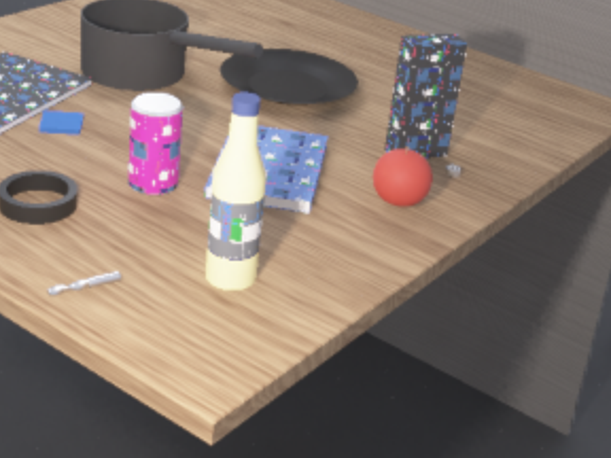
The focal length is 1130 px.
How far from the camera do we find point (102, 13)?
1.856 meters

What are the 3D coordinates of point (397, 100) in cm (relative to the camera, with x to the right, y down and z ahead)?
(13.3, -18.6, 163.0)

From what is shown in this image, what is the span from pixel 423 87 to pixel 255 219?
434 millimetres

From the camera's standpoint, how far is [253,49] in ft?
5.451

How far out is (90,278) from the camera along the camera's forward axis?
1300 millimetres

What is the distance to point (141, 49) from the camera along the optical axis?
1742 millimetres

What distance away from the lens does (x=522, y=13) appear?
78.98 inches

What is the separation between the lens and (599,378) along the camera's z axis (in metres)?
2.460

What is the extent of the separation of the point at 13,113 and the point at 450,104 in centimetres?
63.1

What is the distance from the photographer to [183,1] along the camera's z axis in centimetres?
215.5

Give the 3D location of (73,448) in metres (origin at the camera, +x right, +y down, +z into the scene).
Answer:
(-0.422, 0.397, 2.122)

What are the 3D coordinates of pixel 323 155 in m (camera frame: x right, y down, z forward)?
(0.026, -0.107, 1.648)

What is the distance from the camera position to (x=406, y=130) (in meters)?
1.639

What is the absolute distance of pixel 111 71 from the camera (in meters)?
1.762

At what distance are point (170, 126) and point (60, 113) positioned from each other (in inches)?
11.24
